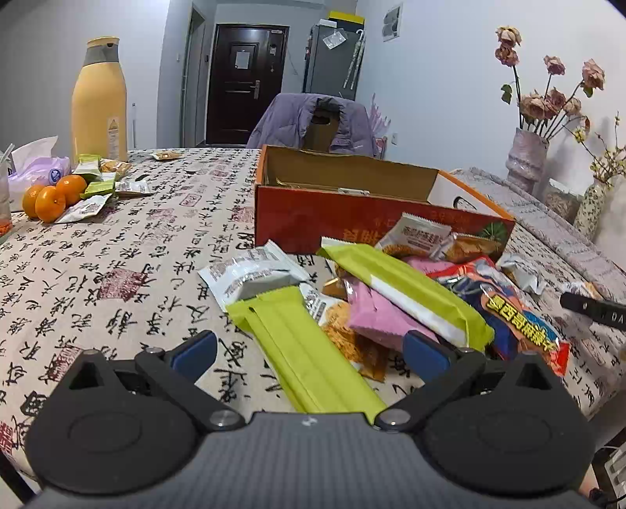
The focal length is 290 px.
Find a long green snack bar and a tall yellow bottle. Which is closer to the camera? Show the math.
Long green snack bar: pixel (318, 380), depth ≈ 14.7 cm
Tall yellow bottle: pixel (98, 98), depth ≈ 41.4 cm
Compare the depths: 14.7 < 41.4
Answer: long green snack bar
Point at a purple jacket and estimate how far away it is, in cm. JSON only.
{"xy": [283, 126], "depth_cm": 121.5}
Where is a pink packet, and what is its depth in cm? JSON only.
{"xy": [376, 318], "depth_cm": 17.0}
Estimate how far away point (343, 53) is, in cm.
255.3
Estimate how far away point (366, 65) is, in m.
2.489
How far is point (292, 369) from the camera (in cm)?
15.4
